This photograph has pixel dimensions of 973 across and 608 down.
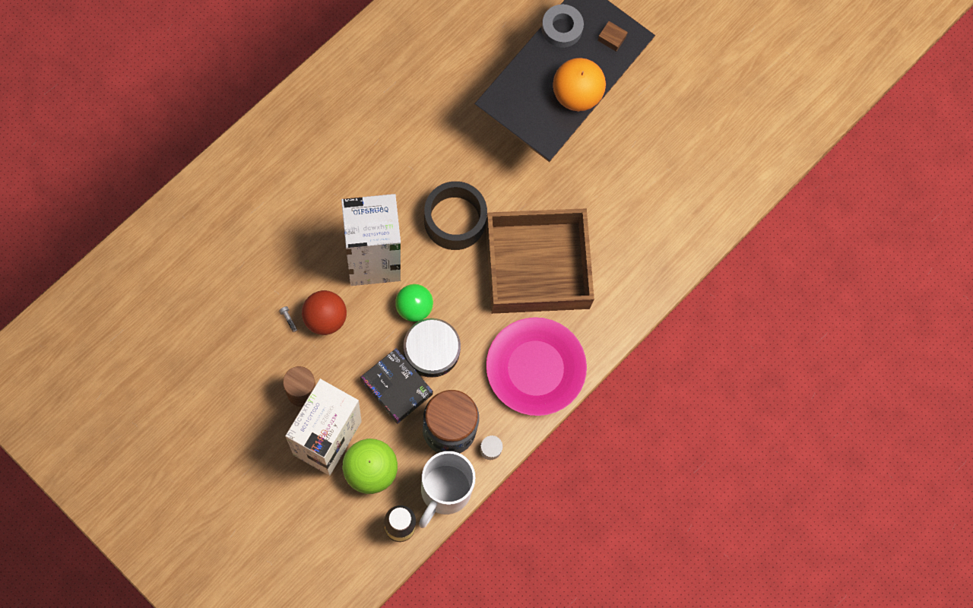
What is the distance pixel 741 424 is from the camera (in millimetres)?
3168

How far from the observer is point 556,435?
3.140 metres

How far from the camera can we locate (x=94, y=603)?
118.03 inches

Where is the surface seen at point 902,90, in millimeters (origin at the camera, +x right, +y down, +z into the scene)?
(946, -487, 3393)

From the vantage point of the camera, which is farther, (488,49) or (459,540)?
(459,540)

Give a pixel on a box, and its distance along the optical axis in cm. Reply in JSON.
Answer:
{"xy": [396, 385], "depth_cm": 220.1}

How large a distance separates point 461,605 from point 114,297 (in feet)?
3.707

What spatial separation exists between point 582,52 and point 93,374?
872 millimetres

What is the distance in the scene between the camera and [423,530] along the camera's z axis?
85.72 inches

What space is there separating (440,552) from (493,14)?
46.60 inches

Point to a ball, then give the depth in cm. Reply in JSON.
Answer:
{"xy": [414, 302], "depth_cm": 220.8}

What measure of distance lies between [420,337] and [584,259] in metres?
0.276

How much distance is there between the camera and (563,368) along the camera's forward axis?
7.375 ft

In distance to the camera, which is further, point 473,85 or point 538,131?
point 473,85

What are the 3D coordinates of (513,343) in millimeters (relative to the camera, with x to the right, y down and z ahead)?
(41, 60, 2250)

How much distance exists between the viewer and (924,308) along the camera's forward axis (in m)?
3.258

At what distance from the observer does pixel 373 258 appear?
2144 mm

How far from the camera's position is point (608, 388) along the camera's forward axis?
3172 mm
